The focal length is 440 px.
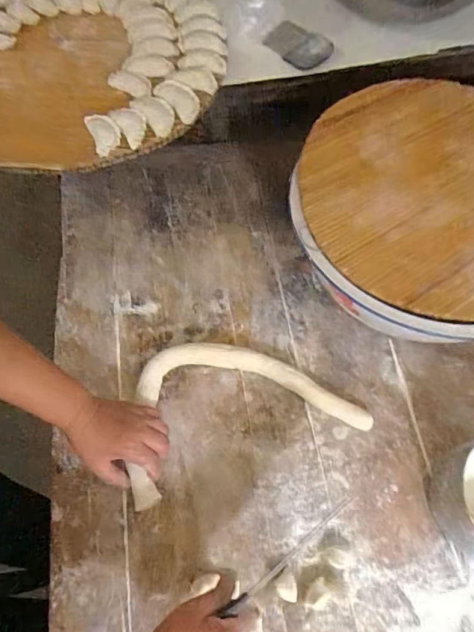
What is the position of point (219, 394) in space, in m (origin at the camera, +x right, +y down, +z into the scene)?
(-0.024, 0.109, 0.588)

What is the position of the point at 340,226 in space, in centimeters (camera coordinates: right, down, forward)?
(12.4, -10.4, 54.0)

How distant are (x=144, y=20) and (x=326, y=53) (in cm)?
27.7

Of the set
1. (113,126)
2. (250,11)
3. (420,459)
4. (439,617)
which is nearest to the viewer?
(439,617)

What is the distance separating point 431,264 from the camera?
1.694 ft

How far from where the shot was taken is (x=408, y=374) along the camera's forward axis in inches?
23.58

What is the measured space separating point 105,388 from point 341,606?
39.6 centimetres

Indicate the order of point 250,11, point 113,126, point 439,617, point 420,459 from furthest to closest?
point 250,11 > point 113,126 > point 420,459 > point 439,617

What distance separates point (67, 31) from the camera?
2.355 feet

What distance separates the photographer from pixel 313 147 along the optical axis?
1.935 ft

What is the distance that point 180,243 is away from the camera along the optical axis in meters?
0.71

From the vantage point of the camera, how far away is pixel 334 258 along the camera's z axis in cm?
52.5

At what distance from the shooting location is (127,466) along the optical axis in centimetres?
50.4

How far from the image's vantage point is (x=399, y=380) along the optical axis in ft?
1.95

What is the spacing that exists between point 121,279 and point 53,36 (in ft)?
1.24

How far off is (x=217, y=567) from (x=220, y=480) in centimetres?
10.0

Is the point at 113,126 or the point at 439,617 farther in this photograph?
the point at 113,126

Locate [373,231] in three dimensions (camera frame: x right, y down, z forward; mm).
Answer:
(163, -98, 539)

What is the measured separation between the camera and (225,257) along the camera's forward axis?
693 mm

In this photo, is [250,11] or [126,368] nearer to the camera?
[126,368]

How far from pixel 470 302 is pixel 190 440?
37.3 cm

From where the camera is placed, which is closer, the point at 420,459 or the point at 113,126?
the point at 420,459

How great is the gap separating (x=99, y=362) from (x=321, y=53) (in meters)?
0.56
